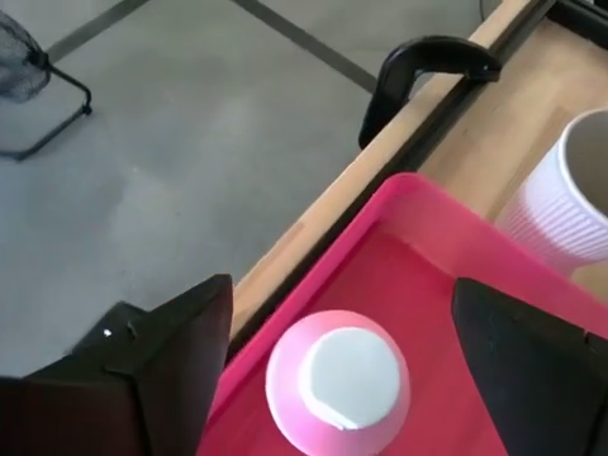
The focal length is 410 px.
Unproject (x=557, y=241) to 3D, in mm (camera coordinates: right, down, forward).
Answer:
(149, 8, 237)

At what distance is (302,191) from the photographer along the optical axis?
4.299 ft

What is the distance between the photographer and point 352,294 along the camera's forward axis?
0.288 m

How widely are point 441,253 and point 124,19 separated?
170.8cm

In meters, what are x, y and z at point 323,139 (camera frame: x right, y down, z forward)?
(0.067, -0.299, 1.398)

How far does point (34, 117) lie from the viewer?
4.416 ft

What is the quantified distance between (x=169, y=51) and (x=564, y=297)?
1594 mm

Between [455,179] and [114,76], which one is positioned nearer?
[455,179]

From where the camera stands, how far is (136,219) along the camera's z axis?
48.49 inches

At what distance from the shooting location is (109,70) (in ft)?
4.795

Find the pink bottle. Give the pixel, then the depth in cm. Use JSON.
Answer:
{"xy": [340, 381], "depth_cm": 10.9}

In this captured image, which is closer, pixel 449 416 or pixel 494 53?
pixel 449 416

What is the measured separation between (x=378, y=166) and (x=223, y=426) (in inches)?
8.36

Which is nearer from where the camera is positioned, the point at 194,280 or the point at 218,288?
the point at 218,288

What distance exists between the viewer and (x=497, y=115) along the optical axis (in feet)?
1.182

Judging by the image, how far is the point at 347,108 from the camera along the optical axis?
1.461 m

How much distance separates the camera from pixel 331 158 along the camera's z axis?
4.490 ft

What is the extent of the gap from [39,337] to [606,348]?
4.213 feet
